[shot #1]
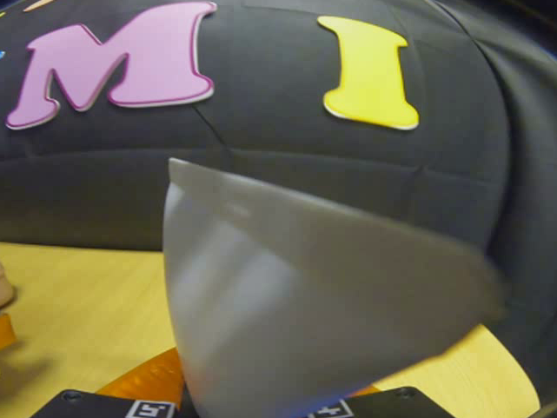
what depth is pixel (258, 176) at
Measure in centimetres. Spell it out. forty centimetres
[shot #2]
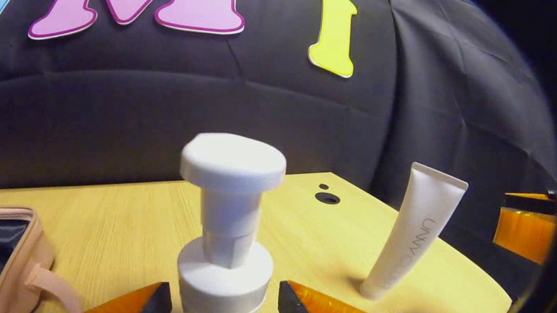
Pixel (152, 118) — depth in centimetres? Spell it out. thirty-four centimetres
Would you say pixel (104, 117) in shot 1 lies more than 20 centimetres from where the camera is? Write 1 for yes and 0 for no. 1
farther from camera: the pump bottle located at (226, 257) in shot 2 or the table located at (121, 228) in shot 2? the table
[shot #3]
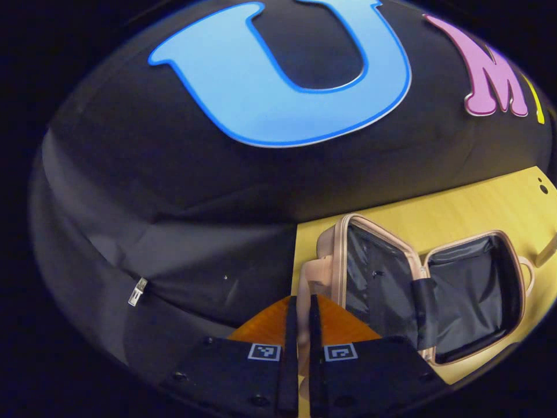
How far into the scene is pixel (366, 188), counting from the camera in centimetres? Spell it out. thirty-nine centimetres
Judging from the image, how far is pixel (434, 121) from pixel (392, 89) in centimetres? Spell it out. eleven centimetres
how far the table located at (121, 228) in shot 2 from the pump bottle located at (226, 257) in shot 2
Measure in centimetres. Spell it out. twenty-eight centimetres
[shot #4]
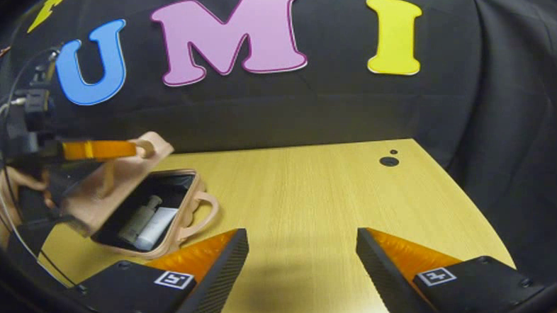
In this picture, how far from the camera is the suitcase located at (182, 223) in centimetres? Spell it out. thirty-seven centimetres
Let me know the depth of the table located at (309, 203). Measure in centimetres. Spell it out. forty-five centimetres
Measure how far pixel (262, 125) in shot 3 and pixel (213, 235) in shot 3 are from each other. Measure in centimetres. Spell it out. thirty-seven centimetres
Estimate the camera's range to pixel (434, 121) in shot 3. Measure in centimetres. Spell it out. nineteen centimetres
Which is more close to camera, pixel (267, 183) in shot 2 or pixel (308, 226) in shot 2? pixel (267, 183) in shot 2
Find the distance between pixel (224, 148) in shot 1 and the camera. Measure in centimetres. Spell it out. thirty-eight centimetres
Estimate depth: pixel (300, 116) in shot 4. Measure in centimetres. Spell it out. fifty-nine centimetres
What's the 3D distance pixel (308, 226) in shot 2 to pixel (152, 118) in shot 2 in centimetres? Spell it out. thirty-four centimetres
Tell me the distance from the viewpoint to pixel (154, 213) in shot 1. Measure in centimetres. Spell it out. forty-one centimetres
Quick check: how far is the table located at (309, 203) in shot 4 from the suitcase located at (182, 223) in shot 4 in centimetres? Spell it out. twenty-seven centimetres
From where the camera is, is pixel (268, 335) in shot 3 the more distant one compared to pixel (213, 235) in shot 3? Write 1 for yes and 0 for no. 0
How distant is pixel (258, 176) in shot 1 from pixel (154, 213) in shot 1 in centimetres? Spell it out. nineteen centimetres
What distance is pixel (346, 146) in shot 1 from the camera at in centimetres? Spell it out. forty centimetres
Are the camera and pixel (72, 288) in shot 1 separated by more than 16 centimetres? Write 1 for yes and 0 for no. 1
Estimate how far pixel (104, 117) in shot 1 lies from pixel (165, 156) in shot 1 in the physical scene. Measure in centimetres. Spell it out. fourteen centimetres
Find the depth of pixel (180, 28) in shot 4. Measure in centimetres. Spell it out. thirty-nine centimetres
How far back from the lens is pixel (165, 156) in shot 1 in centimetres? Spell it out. thirty-seven centimetres
